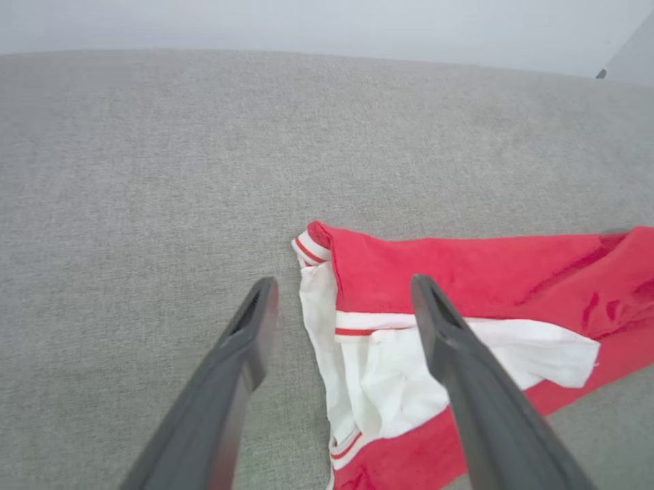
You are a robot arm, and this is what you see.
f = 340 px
**Question:** Give an estimate of the distance between the point at (142,123) and the garment at (525,279). I need it in millimetres.
**Answer:** Around 326mm

**Question:** From the camera, how far is the garment at (525,279)? I need it in millimetres.
**Answer:** Around 235mm

**Question:** What's the distance from my viewpoint to the point at (287,143)? I need it in millimetres.
**Answer:** Around 281mm

**Question:** I'm trying to figure out if the point at (539,21) or the point at (142,123) is closer to the camera. Which?
**Answer:** The point at (142,123)

**Question:** 400mm — is the point at (451,148) closer than that to the camera?
**Answer:** Yes

**Question:** Where along the depth axis is the point at (255,459), counting from the camera? I need it in millimetres.
**Answer:** Around 184mm

**Question:** Checking: how far is the point at (483,39) from my camera right now? I need it in millimetres.
**Answer:** Around 527mm

